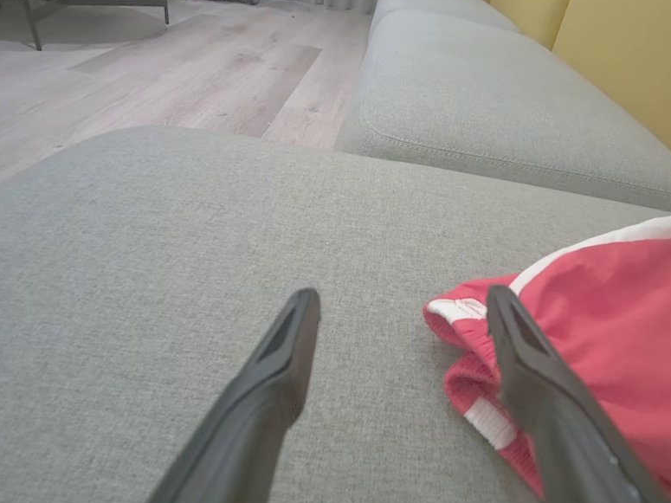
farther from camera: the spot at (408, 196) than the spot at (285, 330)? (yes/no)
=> yes
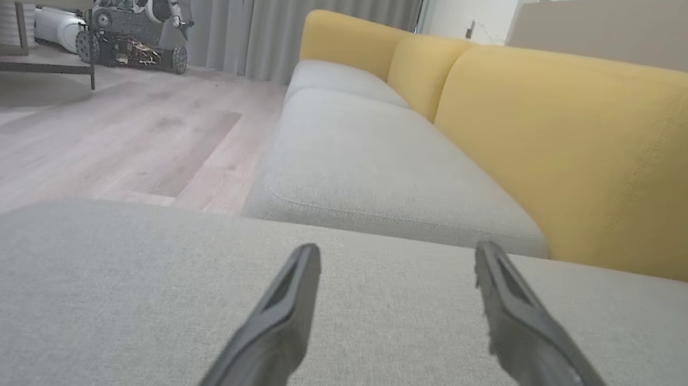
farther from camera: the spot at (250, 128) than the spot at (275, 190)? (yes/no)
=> yes
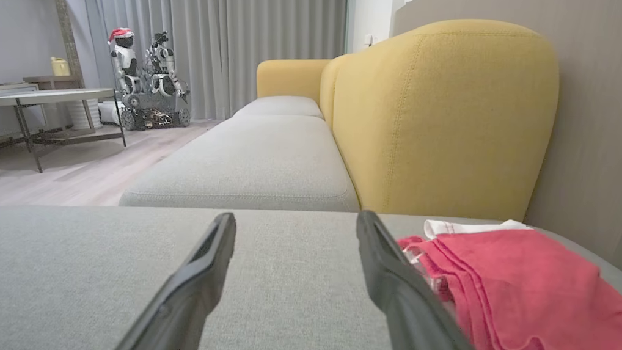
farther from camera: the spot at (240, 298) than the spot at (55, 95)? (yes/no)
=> no
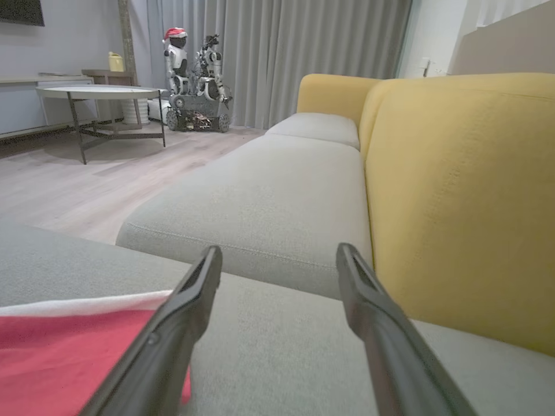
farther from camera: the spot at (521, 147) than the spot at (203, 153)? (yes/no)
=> no
